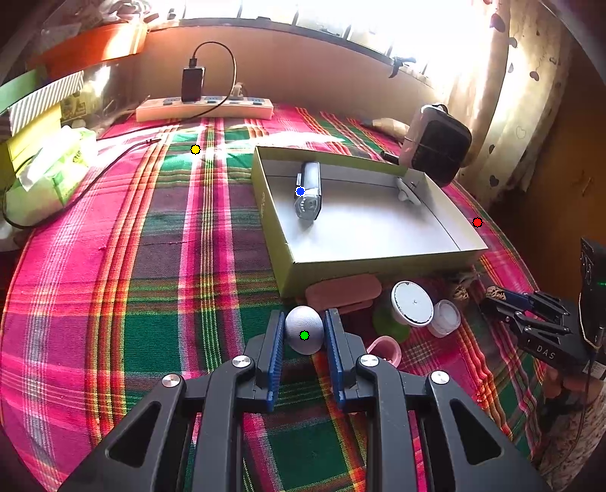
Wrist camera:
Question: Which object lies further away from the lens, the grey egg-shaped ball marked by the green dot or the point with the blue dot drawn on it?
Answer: The point with the blue dot drawn on it.

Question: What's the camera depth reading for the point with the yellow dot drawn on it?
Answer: 246 mm.

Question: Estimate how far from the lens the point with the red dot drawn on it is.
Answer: 339 mm.

